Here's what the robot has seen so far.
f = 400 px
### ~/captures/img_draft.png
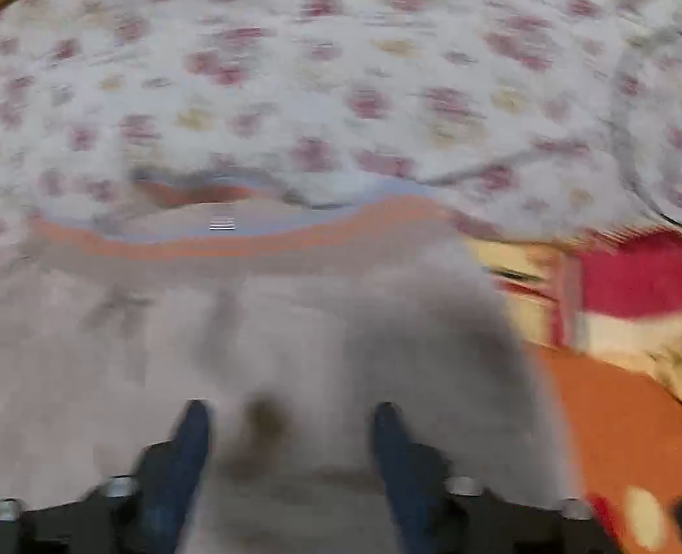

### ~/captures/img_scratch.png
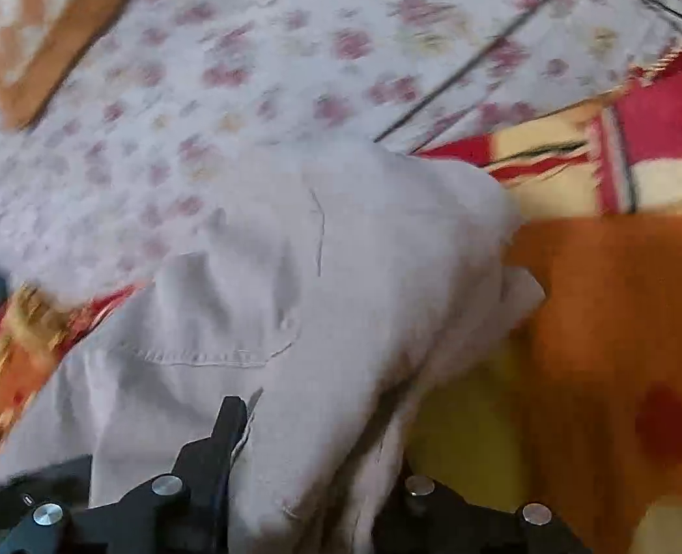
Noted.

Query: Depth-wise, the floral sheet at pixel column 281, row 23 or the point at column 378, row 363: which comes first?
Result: the point at column 378, row 363
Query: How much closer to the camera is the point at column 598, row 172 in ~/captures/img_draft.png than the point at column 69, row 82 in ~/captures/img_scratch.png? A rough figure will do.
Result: 0.09 m
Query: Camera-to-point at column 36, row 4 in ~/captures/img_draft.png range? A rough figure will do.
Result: 0.25 m
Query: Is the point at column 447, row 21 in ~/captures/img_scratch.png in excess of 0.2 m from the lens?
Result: yes
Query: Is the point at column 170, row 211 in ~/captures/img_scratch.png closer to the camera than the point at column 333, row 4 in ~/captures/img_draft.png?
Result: no
